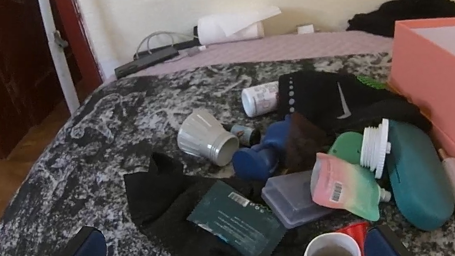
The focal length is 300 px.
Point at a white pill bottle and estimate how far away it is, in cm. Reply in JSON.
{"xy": [260, 98], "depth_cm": 42.6}
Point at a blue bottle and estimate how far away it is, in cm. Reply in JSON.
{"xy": [258, 151], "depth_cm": 33.6}
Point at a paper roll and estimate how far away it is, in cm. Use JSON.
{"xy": [232, 26], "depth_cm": 68.8}
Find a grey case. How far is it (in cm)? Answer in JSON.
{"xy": [292, 199], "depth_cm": 27.3}
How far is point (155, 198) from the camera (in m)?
0.293
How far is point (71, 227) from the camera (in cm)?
32.0
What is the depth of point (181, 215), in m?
0.281
